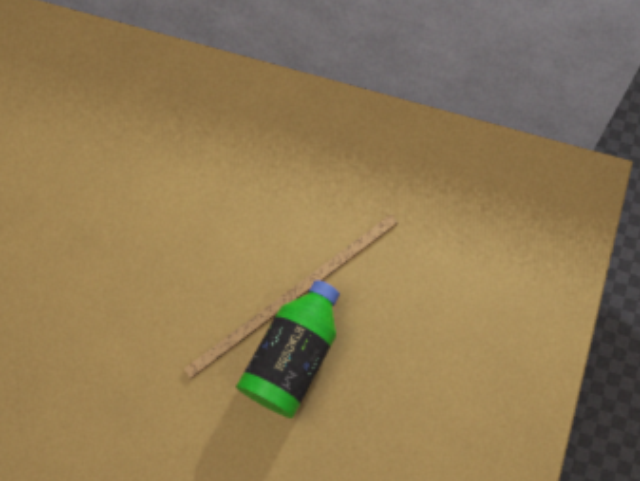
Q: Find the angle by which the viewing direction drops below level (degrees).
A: 68
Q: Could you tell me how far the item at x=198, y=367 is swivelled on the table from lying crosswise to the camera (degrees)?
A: 38
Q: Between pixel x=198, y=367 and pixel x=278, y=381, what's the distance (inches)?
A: 4
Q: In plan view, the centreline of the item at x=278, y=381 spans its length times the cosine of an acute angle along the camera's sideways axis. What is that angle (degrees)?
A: 62
